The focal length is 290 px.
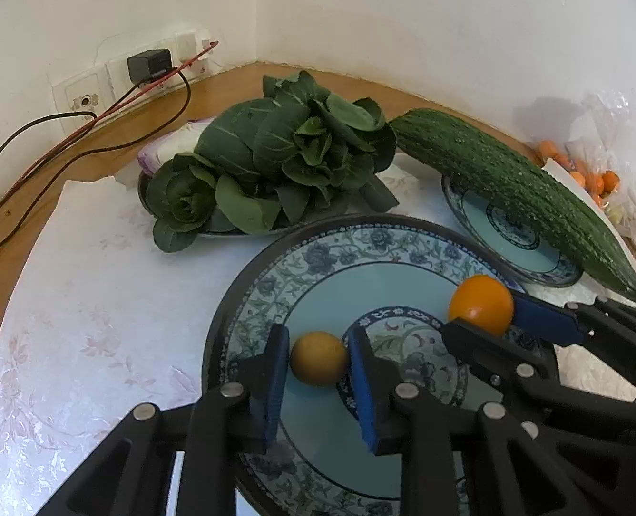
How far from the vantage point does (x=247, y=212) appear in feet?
0.47

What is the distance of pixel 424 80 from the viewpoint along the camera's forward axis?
0.40 m

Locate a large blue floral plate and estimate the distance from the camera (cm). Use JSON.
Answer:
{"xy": [280, 269], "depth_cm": 14.6}

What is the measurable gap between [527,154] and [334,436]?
0.45 metres

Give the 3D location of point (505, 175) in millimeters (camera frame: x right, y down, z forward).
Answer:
(134, -59, 170)

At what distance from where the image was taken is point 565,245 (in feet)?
0.51

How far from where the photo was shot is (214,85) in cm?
40.0

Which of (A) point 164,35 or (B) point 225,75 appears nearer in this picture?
(A) point 164,35

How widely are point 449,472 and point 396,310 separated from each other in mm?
102

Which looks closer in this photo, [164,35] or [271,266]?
[271,266]

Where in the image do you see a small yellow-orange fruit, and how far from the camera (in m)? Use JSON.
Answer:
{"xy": [318, 359], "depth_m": 0.109}

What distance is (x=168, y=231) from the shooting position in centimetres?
15.0

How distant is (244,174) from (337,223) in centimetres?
5.9

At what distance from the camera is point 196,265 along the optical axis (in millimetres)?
158

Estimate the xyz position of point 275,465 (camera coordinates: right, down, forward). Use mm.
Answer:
(-16, 79, 89)

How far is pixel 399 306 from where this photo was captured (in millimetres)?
146

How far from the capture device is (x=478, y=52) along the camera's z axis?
12.25 inches

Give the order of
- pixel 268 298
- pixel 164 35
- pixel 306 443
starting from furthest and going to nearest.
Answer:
pixel 164 35 > pixel 268 298 > pixel 306 443

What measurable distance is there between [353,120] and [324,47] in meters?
0.42
